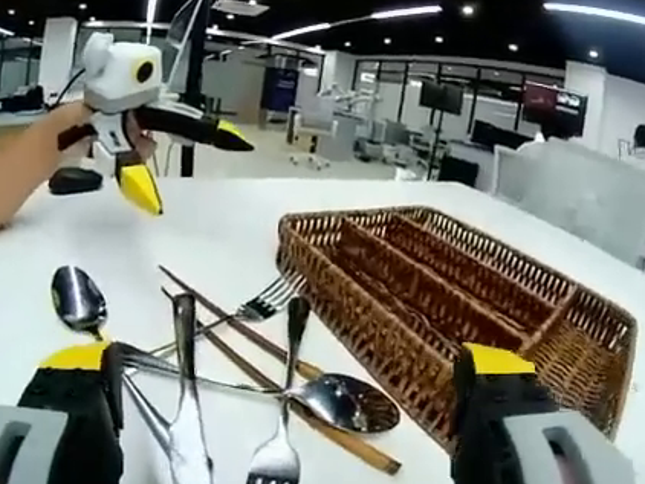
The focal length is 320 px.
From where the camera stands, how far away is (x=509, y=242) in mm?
550

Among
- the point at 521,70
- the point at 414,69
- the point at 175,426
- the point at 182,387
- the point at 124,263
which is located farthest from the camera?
the point at 414,69

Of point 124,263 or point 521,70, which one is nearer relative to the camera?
point 124,263

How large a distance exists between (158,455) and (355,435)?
11.3cm

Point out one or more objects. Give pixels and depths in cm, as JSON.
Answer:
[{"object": "silver knife", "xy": [190, 445], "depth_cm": 14.5}]

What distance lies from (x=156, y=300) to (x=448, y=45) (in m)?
6.019

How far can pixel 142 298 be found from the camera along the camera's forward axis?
0.247 m

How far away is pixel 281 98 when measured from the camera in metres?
5.021

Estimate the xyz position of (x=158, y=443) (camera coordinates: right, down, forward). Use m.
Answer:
(-0.085, 0.116, 0.138)

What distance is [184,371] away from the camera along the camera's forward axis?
0.187 meters

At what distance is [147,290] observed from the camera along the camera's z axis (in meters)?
0.258

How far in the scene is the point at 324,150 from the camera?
4392 millimetres

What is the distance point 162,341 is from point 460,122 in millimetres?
5611

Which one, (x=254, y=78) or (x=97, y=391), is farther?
(x=254, y=78)

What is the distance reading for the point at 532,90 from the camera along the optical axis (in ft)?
7.435

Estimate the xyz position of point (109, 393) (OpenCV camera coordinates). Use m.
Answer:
(-0.061, 0.048, 0.074)

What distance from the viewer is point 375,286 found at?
0.325m

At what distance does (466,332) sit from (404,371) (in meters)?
0.081
